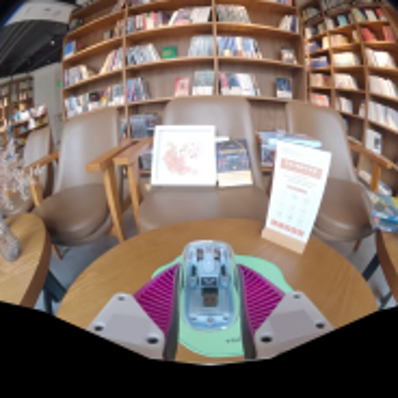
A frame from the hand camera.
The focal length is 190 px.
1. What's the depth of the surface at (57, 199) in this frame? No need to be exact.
0.80 metres
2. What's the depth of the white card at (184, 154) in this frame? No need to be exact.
0.86 metres
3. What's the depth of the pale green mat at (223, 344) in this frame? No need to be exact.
0.21 metres
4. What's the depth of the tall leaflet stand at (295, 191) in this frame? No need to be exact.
0.33 metres
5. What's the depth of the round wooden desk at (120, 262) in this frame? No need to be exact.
0.36 metres
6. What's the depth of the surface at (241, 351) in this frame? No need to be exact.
0.20 metres
